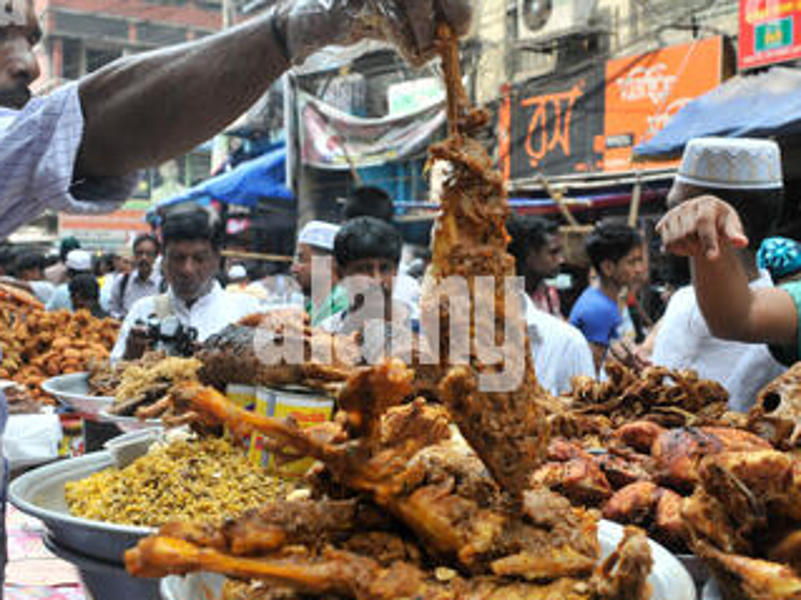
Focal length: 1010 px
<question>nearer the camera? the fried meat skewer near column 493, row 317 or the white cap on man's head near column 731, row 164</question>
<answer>fried meat skewer</answer>
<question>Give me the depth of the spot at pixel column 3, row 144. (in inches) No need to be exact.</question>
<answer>37</answer>
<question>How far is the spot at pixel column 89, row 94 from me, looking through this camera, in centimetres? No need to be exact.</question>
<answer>101</answer>
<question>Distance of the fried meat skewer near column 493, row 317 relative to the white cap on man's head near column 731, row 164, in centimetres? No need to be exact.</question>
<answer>121</answer>
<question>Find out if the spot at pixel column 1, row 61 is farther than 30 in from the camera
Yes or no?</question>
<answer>yes</answer>
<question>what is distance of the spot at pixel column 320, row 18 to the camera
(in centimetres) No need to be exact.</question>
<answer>106</answer>
